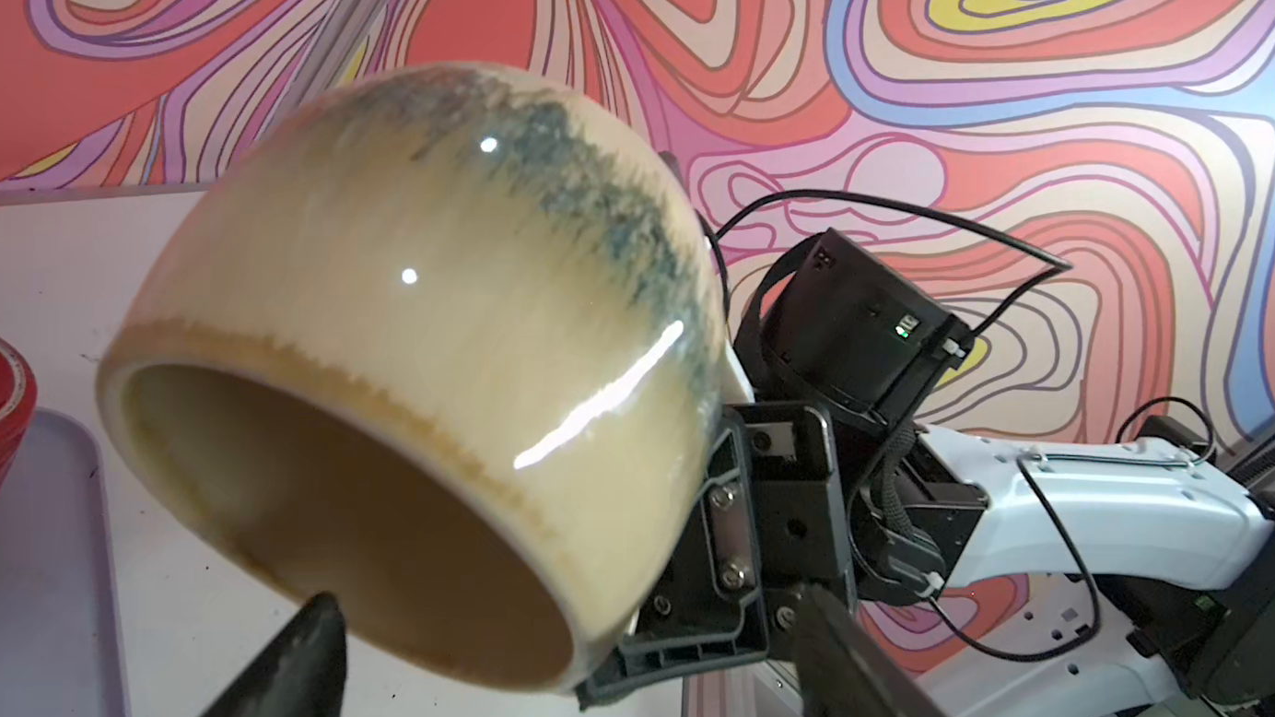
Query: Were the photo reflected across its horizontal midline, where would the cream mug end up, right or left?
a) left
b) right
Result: a
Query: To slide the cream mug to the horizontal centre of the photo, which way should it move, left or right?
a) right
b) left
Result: a
